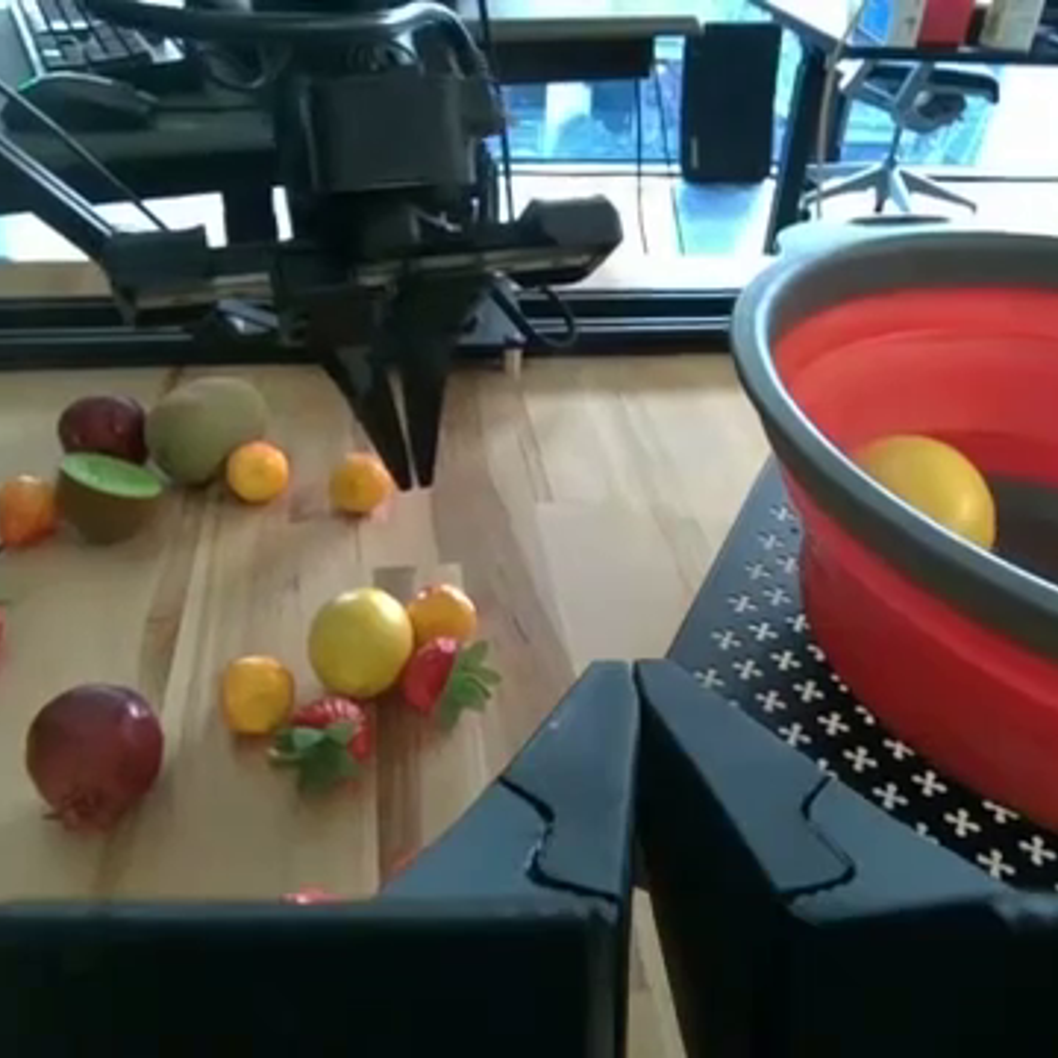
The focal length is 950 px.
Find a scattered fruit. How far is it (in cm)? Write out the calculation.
Position in the image: (95, 736)
Edge pixels: (95, 686), (95, 830)
Size in pixels = 830 - 686 = 144 px
True size ≈ 5.2 cm
Depth = focal length × true size / size in pixels = 950 × 5.2 / 144 = 34.3 cm
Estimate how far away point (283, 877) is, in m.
0.339
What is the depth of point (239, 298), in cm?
33.9
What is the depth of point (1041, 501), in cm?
28.7
